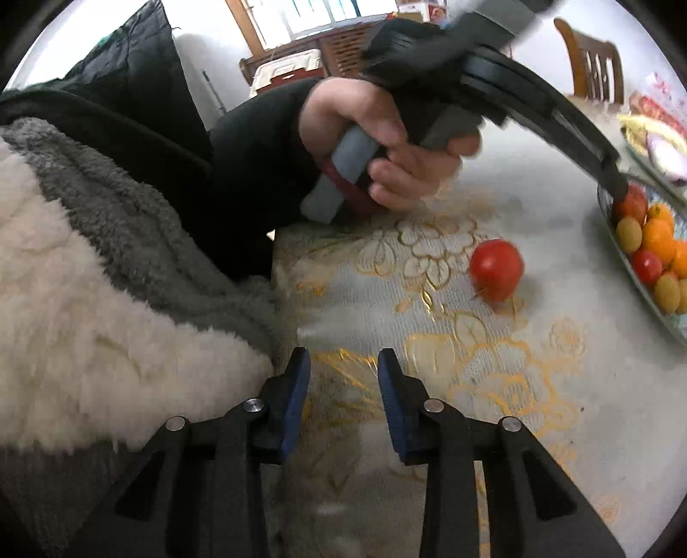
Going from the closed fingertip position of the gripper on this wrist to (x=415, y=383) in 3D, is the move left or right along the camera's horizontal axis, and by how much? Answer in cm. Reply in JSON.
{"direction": "right", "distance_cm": 2.6}

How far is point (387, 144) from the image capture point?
11.1 centimetres

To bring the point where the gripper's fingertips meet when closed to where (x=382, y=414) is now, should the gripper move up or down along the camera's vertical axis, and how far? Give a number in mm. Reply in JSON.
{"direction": "down", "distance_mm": 25}

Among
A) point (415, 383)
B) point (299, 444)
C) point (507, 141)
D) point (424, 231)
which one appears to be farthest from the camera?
point (507, 141)

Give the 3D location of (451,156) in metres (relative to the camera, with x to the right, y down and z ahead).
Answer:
(0.054, -0.067, 0.114)

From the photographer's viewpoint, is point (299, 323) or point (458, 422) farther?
point (299, 323)

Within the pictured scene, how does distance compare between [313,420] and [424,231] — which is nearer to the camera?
[313,420]

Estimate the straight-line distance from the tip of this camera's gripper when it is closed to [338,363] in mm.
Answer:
11

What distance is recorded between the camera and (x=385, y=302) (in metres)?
0.150

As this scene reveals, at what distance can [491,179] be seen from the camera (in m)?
0.179

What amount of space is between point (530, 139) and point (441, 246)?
0.195 m

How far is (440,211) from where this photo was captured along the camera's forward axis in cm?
17.5

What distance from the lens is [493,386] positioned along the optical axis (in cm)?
10.8

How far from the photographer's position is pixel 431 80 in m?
0.066

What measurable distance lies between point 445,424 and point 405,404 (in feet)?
0.055

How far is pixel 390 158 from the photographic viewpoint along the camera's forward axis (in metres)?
0.124

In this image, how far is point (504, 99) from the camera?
55 millimetres

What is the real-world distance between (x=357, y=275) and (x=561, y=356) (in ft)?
0.433

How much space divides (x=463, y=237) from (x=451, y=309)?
53 mm

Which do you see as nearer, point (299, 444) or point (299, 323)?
point (299, 444)

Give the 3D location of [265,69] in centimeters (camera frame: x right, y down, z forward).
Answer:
(-46.0, -128.6, 110.2)

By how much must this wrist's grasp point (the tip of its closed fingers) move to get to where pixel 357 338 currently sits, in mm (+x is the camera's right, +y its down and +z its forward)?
(6, -9, 14)

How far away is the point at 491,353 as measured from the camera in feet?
0.382

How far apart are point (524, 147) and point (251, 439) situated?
1.003ft

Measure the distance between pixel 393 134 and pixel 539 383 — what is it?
5.50 inches

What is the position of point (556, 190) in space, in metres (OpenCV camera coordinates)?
(0.175, -0.081, 0.155)

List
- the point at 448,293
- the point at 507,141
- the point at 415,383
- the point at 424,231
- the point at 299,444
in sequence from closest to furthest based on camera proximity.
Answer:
the point at 415,383
the point at 299,444
the point at 448,293
the point at 424,231
the point at 507,141
